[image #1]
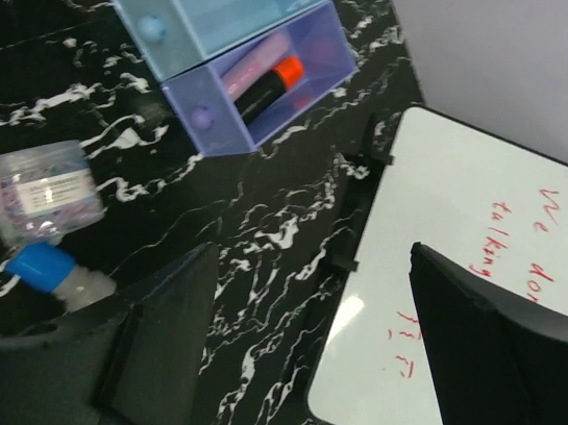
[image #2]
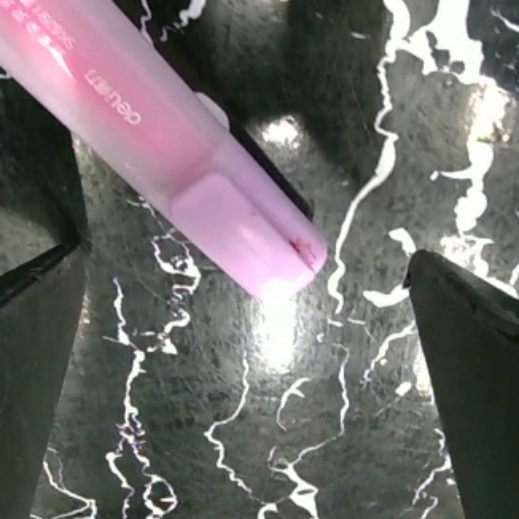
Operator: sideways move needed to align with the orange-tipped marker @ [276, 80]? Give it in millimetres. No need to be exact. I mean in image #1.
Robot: 38 mm left
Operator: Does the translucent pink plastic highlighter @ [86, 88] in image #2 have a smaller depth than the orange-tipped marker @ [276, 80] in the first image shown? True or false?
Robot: True
